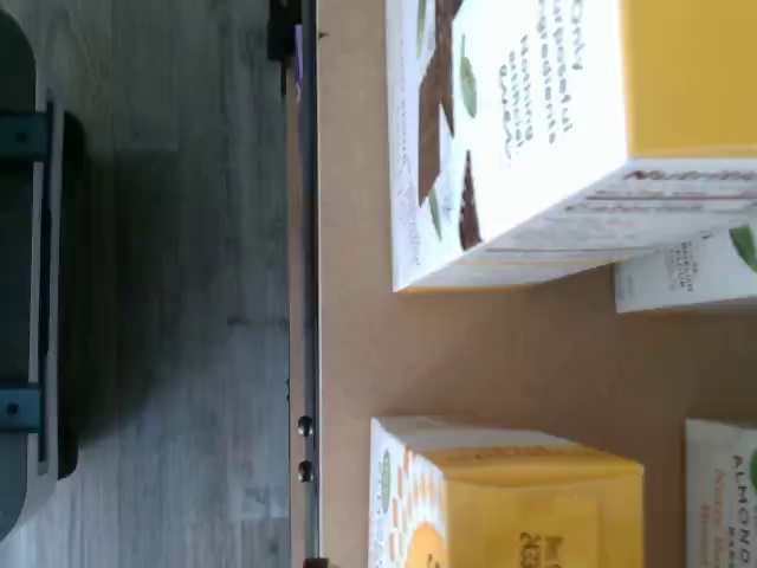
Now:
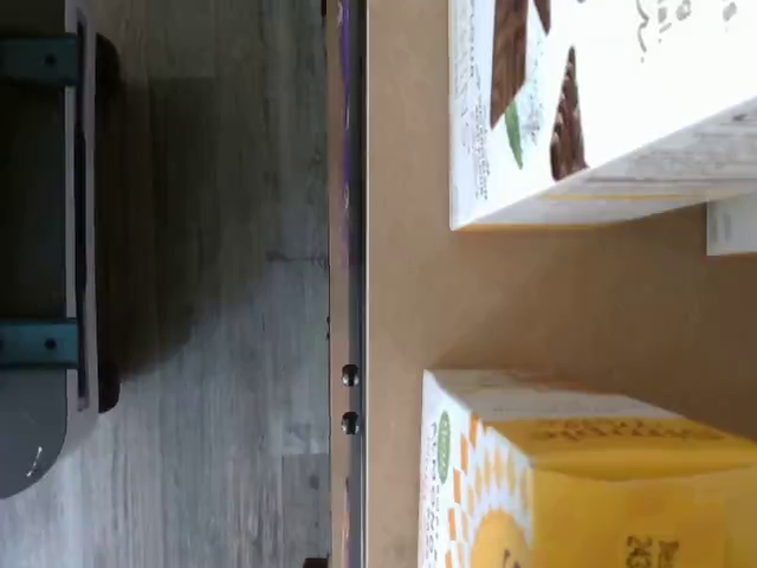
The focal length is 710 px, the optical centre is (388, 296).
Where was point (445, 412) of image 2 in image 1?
[386, 450]
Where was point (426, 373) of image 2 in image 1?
[373, 419]
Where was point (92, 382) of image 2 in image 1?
[52, 447]
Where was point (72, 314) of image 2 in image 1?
[34, 378]
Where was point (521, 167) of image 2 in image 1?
[441, 239]
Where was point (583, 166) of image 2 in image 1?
[480, 240]
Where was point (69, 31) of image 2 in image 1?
[39, 109]
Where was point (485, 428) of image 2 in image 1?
[414, 456]
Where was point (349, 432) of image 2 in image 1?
[304, 480]
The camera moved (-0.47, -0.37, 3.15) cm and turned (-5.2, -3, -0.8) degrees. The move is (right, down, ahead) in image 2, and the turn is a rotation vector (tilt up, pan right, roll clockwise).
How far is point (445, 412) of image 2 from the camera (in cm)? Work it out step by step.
Same point in image 1: (386, 450)
Lens distortion: small
Corrected for the turn = (386, 450) rotated by (5.2, 3, 0.8) degrees = (421, 384)
Disparity in y = 384 - 412 = -28 px
Pixels from centre = 384 - 296 = 88 px
Depth = (focal length × move down - pixels from centre × move ahead) / disparity = (710 × (-0.37) - 88 × 3.15) / (-28) = (-262.7 - 277.2) / (-28) = -539.9 / (-28) = 19.3 cm
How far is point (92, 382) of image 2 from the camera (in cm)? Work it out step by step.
Same point in image 1: (52, 447)
Lens distortion: small
Corrected for the turn = (52, 447) rotated by (5.2, 3, 0.8) degrees = (99, 374)
Disparity in y = 374 - 382 = -8 px, too small to triangulate
Estimated depth ≈ 68.1 cm
